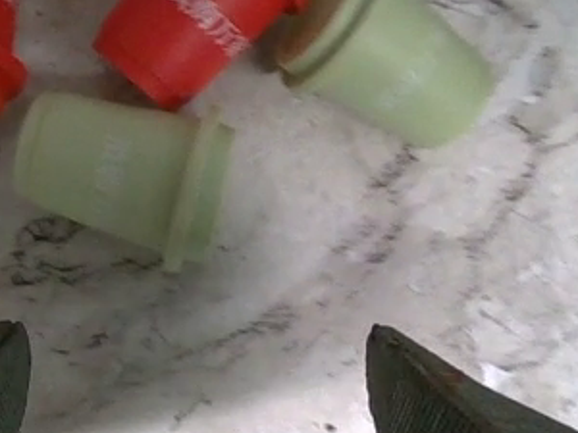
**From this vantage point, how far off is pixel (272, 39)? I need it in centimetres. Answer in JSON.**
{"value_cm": 18.7}

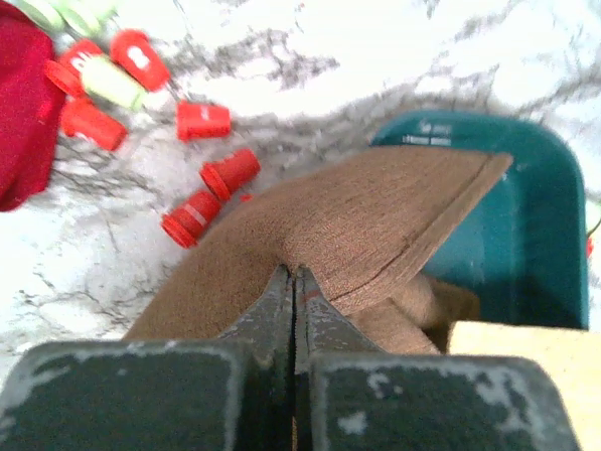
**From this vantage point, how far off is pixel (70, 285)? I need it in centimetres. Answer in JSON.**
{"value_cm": 32.3}

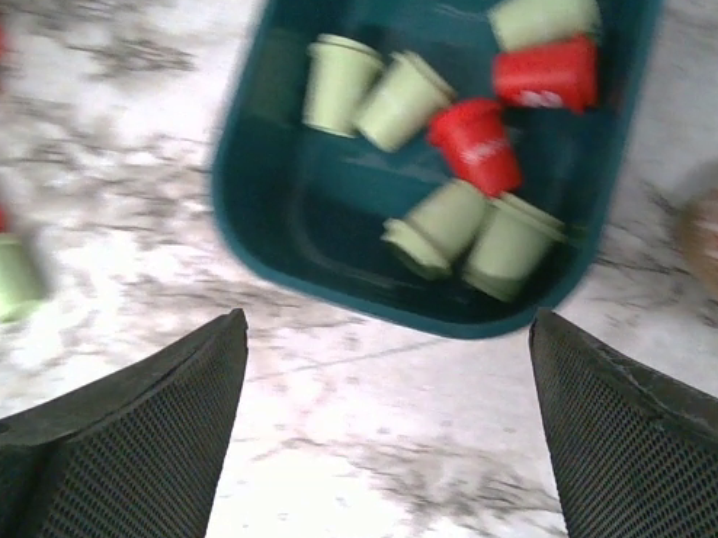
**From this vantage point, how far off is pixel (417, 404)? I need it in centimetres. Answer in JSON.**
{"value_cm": 27.6}

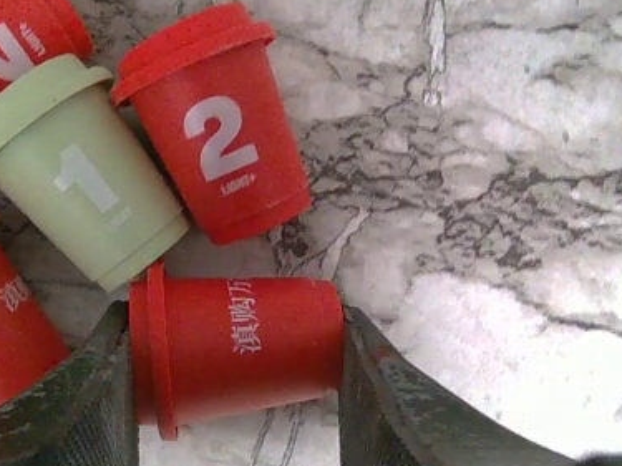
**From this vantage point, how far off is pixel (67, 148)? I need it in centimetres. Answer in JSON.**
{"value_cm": 12.2}

